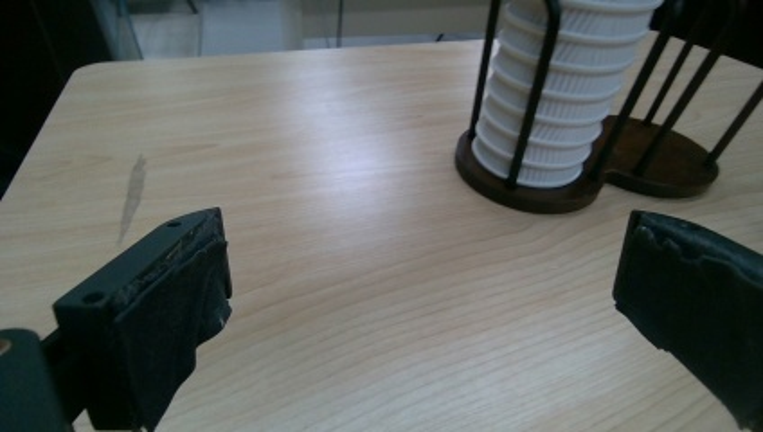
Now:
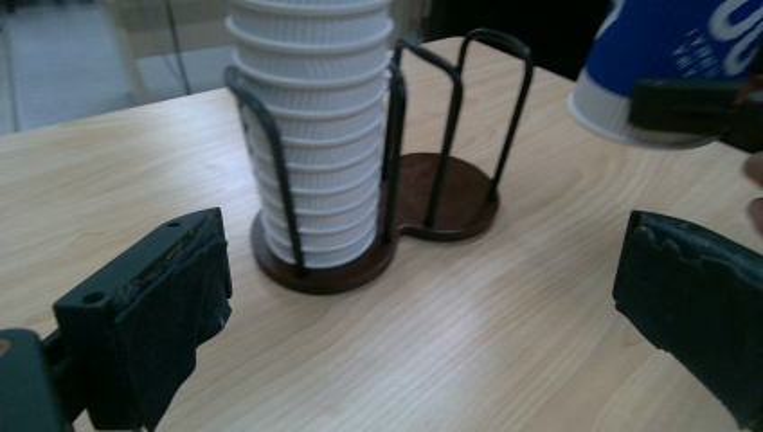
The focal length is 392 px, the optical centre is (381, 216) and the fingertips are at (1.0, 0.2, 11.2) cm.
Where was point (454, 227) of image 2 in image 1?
[666, 182]
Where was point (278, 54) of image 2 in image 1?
out of view
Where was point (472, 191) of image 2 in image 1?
[687, 158]
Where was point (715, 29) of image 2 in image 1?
out of view
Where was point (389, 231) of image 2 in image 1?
[598, 170]
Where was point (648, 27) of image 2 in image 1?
out of view
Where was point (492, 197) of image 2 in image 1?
[710, 165]
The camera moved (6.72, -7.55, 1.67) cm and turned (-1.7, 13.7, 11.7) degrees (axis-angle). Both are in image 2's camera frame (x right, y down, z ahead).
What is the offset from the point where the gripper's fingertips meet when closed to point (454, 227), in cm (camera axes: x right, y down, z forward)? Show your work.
In image 1: (666, 182)
Lens distortion: small
Corrected for the turn = (666, 182) rotated by (1.7, -13.7, -11.7) degrees = (532, 134)
Shift in y = 134 - 227 = -93 px
Pixels from centre = 134 - 216 = -82 px
Depth = (focal length * move down - pixels from centre * move ahead) / shift = (392 * (-7.55) - (-82) * 1.67) / (-93) = (-2959.6 - (-136.94)) / (-93) = -2822.66 / (-93) = 30.4 cm
Right of the camera = (x - centre x) * depth / focal length = (454 - 381) * 30.4 / 392 = 5.7 cm
Down from the camera = (y - centre y) * depth / focal length = (227 - 216) * 30.4 / 392 = 0.9 cm
From the fingertips = (right, down, depth) - fingertips = (5.7, 0.9, 30.4) - (1.0, 0.2, 11.2) = (4.7, 0.7, 19.2) cm
Between the fingers? no
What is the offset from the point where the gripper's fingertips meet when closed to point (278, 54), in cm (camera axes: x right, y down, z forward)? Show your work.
In image 1: out of view, so can't triangulate
Estimated depth: about 16.9 cm
Right of the camera = (x - centre x) * depth / focal length = (278 - 381) * 16.9 / 392 = -4.4 cm
Down from the camera = (y - centre y) * depth / focal length = (54 - 216) * 16.9 / 392 = -7.0 cm
From the fingertips = (right, down, depth) - fingertips = (-4.4, -7.0, 16.9) - (1.0, 0.2, 11.2) = (-5.4, -7.2, 5.7) cm
Between the fingers? no
